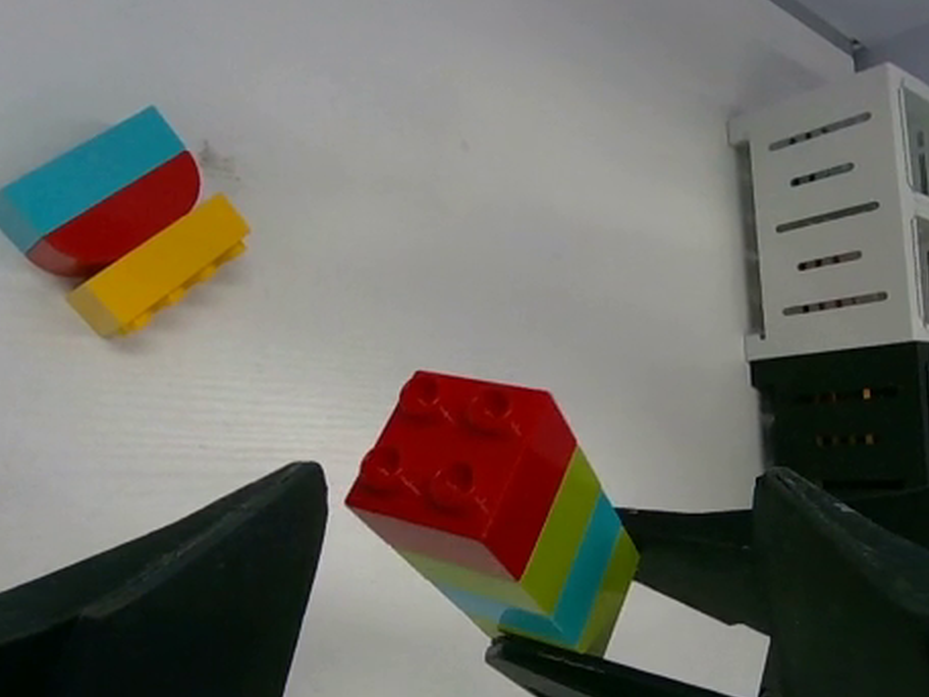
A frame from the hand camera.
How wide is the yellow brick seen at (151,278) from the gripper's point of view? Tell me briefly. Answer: 23 mm
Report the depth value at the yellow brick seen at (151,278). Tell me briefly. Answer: Depth: 289 mm.
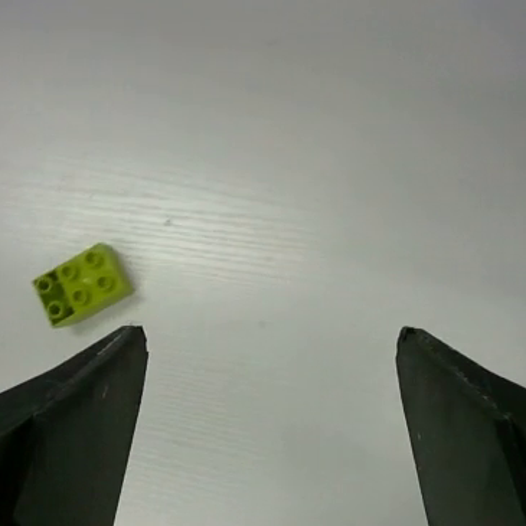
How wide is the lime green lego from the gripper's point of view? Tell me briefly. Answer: 33 mm
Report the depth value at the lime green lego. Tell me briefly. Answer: Depth: 328 mm.
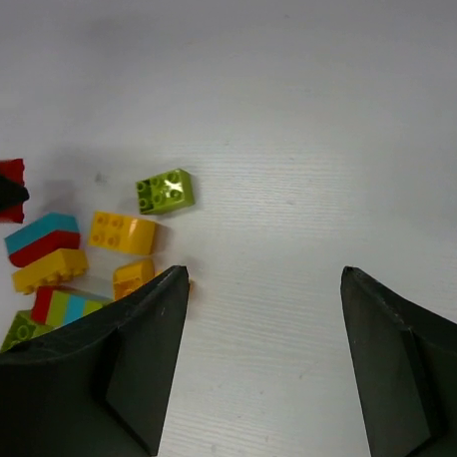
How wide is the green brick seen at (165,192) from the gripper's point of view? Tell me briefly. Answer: 34 mm
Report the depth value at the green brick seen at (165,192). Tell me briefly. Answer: Depth: 352 mm.
